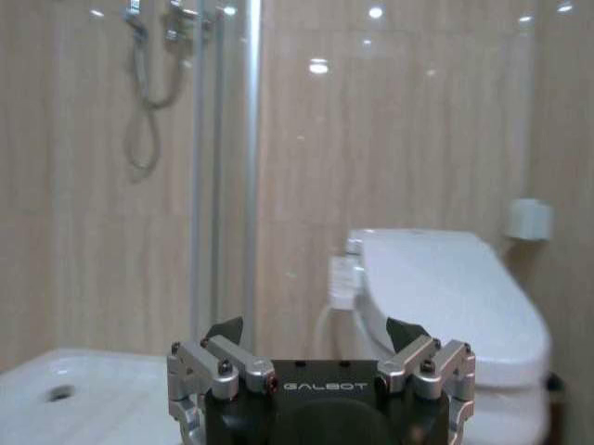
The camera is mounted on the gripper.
In this image, is the point at (277,307) over 200 cm away from the camera?
A. Yes
B. No

B

In this image, is the point at (72,224) over 200 cm away from the camera?
A. No
B. Yes

A

In this image, is the point at (132,347) over 170 cm away from the camera?
A. No
B. Yes

A

In this image, is the point at (441,330) over 30 cm away from the camera?
A. No
B. Yes

B

In this image, is the point at (66,342) over 70 cm away from the camera?
A. No
B. Yes

B

